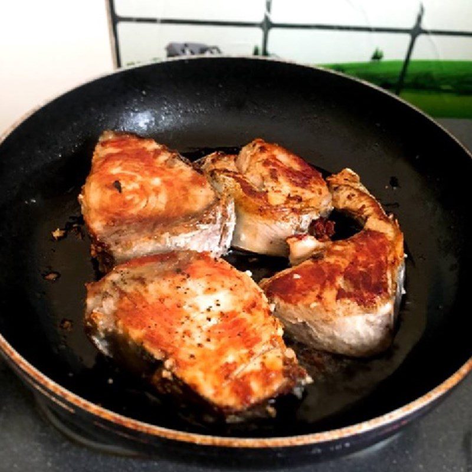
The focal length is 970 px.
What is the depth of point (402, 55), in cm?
72.5
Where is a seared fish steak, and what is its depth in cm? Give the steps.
Pixel: (193, 328)
Endpoints: (92, 282), (306, 382)
Size in the image = sqrt((306 - 92)**2 + (382 - 282)**2) = 236 px
True size ~ 12.8 cm
Distance from the camera = focal length * true size / size in the image = 970 * 12.8 / 236 = 52.6 cm
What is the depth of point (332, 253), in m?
0.570
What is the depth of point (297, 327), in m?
0.555
